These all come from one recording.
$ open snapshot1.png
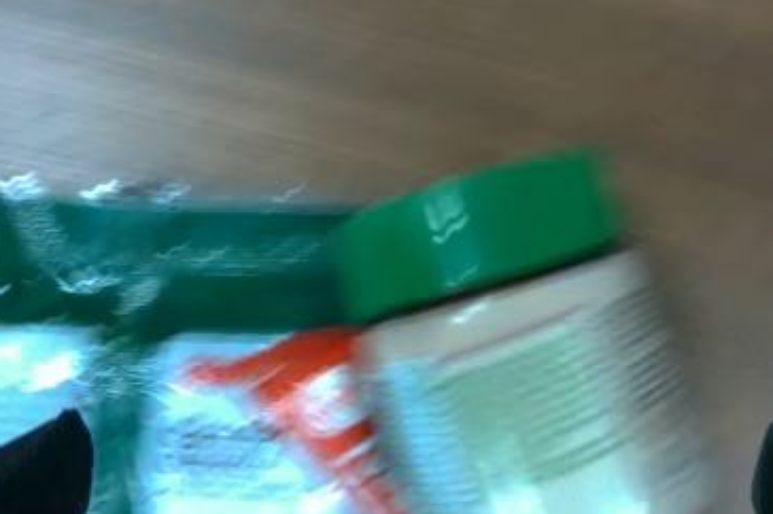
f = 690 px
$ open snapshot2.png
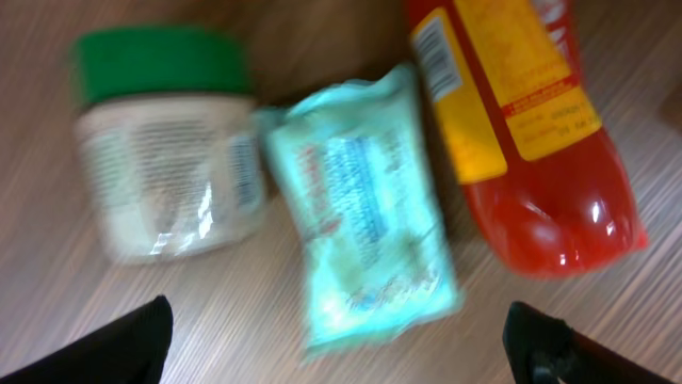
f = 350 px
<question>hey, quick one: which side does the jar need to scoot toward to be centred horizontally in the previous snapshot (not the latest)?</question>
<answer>Left.</answer>
